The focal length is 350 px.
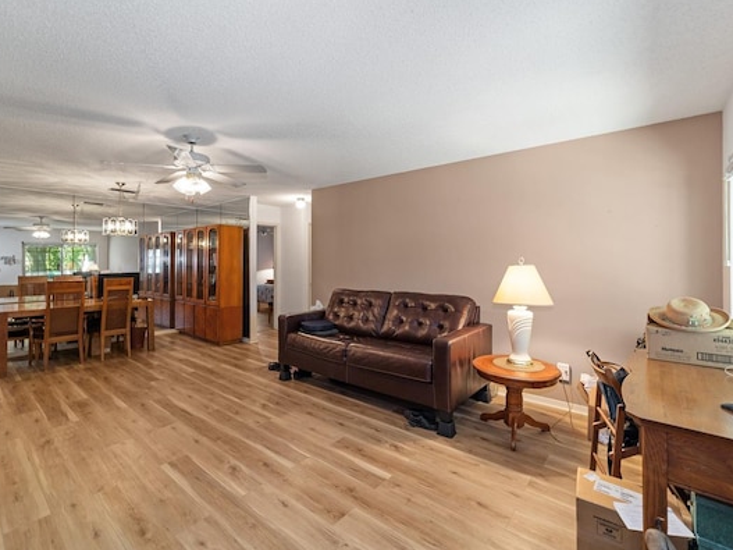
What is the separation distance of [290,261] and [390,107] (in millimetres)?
4526

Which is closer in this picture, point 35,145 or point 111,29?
point 111,29

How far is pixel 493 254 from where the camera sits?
11.5ft

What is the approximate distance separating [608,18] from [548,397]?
2.87m

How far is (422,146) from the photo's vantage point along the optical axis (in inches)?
128

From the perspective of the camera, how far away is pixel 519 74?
200 cm

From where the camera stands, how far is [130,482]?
2.01 meters

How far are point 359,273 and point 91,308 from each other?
11.6 ft

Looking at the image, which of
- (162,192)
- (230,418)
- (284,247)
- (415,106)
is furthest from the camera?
(284,247)

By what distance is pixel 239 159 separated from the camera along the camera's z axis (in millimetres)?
3640

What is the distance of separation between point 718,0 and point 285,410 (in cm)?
354

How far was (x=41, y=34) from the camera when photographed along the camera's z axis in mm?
1593

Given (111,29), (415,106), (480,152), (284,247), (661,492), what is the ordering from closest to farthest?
(661,492) → (111,29) → (415,106) → (480,152) → (284,247)

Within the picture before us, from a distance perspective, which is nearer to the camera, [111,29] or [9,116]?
[111,29]

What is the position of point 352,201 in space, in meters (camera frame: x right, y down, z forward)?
(-0.19, -1.01, 4.68)

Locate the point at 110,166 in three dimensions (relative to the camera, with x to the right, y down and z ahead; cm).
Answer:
(-277, -118, 364)

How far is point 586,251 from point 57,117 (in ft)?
14.3

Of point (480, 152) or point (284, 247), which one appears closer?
point (480, 152)

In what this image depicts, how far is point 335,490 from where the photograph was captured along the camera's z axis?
1985 mm

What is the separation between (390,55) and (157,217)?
659 cm

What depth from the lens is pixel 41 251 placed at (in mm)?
5955

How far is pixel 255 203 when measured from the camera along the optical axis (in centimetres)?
561

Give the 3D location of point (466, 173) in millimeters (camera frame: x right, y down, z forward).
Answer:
(1054, -1076, 3648)
